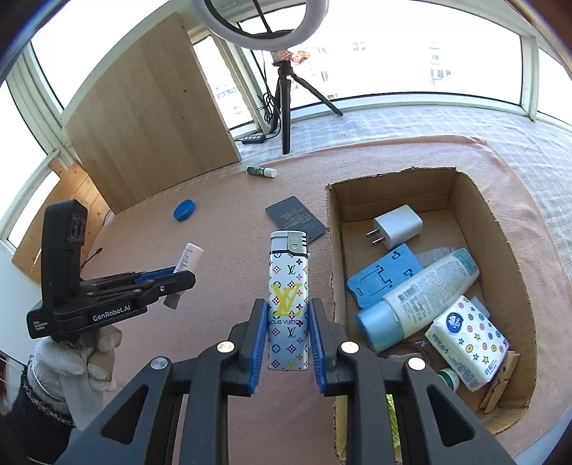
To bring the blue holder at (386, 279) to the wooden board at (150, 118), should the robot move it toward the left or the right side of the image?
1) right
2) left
2
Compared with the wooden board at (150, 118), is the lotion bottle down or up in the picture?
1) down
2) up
1
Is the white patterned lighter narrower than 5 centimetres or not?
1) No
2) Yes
2
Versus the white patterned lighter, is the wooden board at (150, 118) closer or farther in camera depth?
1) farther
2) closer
1
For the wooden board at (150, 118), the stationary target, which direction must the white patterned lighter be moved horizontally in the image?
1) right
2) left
2
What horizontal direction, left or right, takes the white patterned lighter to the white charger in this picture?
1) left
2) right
2
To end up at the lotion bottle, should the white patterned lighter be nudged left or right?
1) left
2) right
2
